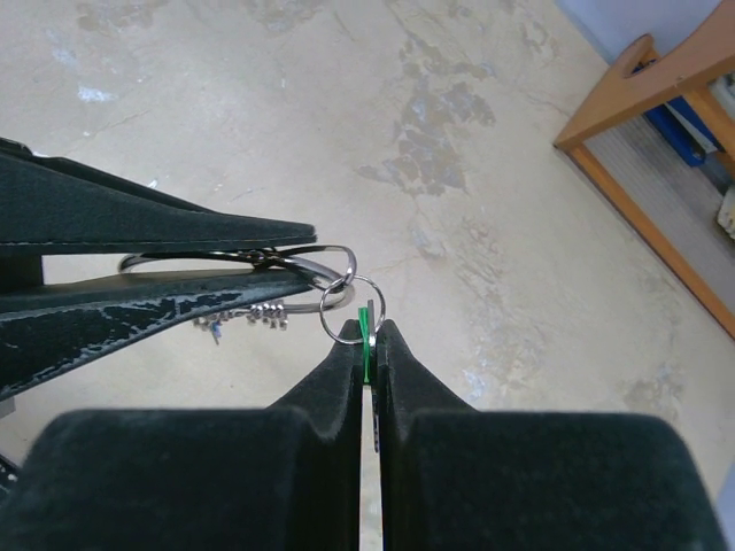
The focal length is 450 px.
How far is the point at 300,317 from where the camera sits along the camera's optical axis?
408mm

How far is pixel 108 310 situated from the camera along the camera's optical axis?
0.295 feet

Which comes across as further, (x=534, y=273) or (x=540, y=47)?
(x=540, y=47)

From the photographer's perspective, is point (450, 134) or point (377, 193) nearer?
point (377, 193)

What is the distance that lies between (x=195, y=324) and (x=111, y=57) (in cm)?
24.1

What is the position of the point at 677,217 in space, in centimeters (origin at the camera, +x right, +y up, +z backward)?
(38.0, 8.1, -56.1)

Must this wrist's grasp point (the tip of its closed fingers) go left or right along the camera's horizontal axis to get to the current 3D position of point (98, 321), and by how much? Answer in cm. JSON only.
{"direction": "left", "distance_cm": 5.4}

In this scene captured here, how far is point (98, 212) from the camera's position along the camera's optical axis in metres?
0.088

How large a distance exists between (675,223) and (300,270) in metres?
0.593

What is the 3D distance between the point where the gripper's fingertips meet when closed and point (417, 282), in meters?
0.300

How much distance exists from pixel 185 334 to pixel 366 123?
0.856 feet

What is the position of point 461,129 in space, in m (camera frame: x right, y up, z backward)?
(0.091, 0.162, -0.478)

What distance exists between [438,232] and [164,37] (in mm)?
308

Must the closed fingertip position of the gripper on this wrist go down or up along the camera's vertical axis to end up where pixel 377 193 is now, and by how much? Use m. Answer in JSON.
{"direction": "up", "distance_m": 0.102}

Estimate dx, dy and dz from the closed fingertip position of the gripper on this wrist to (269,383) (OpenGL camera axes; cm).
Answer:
(-9.2, -7.4, -24.5)

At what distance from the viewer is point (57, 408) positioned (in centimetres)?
34.6

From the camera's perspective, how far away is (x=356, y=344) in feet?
0.385

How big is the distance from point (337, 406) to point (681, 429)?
60.7cm

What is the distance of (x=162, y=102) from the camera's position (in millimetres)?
390

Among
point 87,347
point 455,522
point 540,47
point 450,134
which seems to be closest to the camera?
point 455,522

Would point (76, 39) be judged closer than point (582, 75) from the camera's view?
Yes

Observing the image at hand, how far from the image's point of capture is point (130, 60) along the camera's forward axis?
385mm

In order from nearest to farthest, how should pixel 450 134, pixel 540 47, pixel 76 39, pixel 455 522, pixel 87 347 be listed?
pixel 455 522
pixel 87 347
pixel 76 39
pixel 450 134
pixel 540 47

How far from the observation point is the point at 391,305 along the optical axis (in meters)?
0.436

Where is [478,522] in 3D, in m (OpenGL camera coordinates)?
(0.007, -0.016, -0.030)

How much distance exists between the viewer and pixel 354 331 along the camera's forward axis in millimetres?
130
